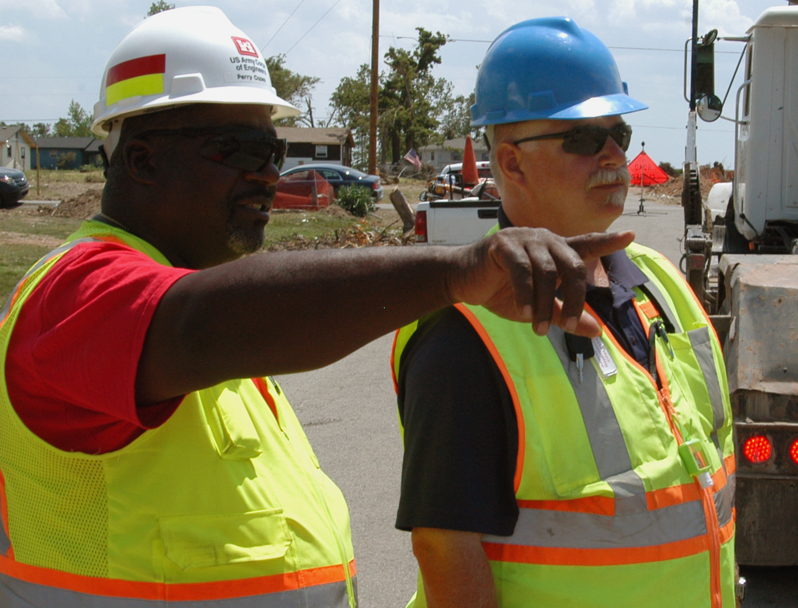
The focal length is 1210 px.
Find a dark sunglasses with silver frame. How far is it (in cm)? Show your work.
Location: (234, 146)
Edges: (140, 133), (285, 156)
Size in pixels = √((285 - 140)² + (156 - 133)²) = 147 px
Real size ≈ 20.4 cm
Distance from the camera = focal length × real size / size in pixels = 1210 × 20.4 / 147 = 167.9 cm
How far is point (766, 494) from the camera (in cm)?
239.4
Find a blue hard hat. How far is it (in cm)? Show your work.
Location: (549, 76)
Edges: (477, 77), (619, 74)
Size in pixels = √((619 - 477)² + (77 - 74)²) = 142 px
Real size ≈ 22.0 cm
Distance from the camera = focal length × real size / size in pixels = 1210 × 22.0 / 142 = 187.5 cm
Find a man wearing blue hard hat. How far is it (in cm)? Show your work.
Location: (561, 400)
Edges: (553, 18), (577, 604)
Size in pixels = √((577 - 553)² + (604 - 18)²) = 586 px
Real size ≈ 79.2 cm
Distance from the camera = focal length × real size / size in pixels = 1210 × 79.2 / 586 = 163.5 cm
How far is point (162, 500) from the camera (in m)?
1.449
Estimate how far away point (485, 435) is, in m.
1.603
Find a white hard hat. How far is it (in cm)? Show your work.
Location: (184, 67)
Edges: (103, 75), (264, 61)
Size in pixels = √((264 - 103)² + (75 - 61)²) = 162 px
Real size ≈ 22.8 cm
Distance from the camera = focal length × real size / size in pixels = 1210 × 22.8 / 162 = 170.3 cm
